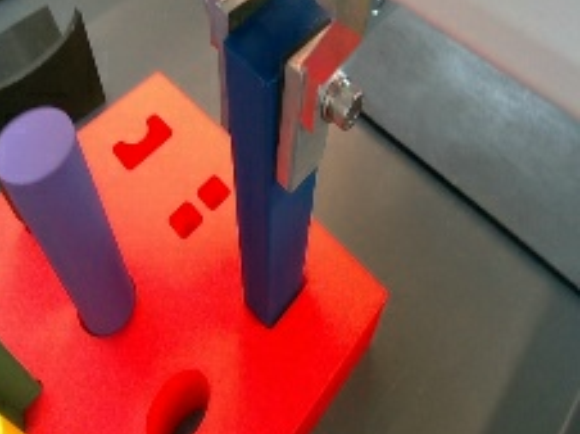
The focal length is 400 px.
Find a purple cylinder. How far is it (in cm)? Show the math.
Pixel: (39, 165)
Edge pixels: (35, 235), (102, 210)
Span in the image = sqrt((102 - 35)**2 + (235 - 210)**2) = 72 px
Real span ~ 3.0 cm
Distance from the camera = focal length * real span / span in the image = 400 * 3.0 / 72 = 16.7 cm
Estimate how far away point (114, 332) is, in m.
0.231
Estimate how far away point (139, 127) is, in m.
0.309
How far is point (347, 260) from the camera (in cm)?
24.7
